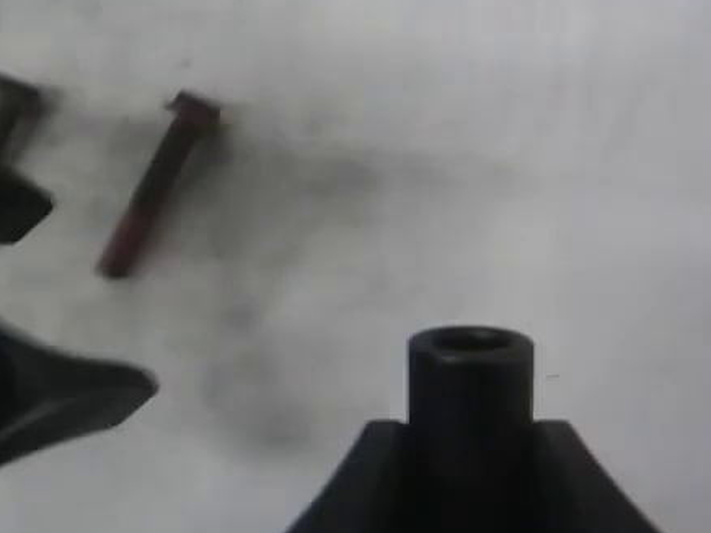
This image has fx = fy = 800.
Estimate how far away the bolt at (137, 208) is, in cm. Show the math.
True size: about 7.3 cm
Opposite edges: (99, 273), (203, 99)
Apparent size = sqrt((203 - 99)^2 + (273 - 99)^2) = 203 px
Distance from the camera = focal length * true size / apparent size = 800 * 7.3 / 203 = 28.8 cm
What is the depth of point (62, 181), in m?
0.298
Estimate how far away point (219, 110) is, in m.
0.298
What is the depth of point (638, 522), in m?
0.088
